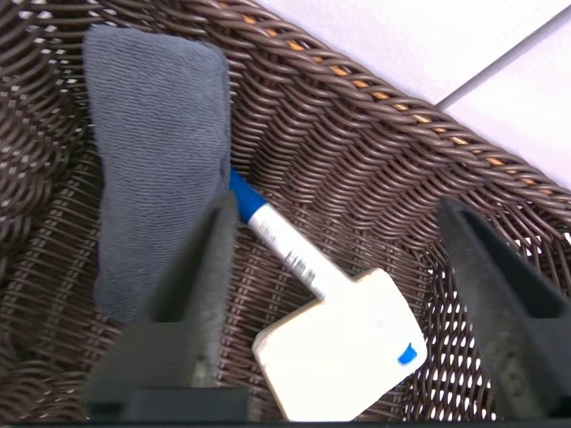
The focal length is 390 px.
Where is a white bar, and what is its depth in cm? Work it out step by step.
Location: (337, 351)
Edges: (272, 391), (414, 317)
Apparent size = sqrt((414 - 272)**2 + (391 - 317)**2) = 160 px
Real size ~ 9.0 cm
Distance from the camera = focal length * real size / apparent size = 390 * 9.0 / 160 = 21.9 cm
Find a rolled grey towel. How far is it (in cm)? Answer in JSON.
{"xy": [154, 155], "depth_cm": 14.9}
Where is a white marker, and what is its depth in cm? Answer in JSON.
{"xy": [289, 247], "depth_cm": 21.3}
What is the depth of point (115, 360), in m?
0.073
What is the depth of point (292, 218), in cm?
25.0
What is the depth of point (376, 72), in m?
0.170
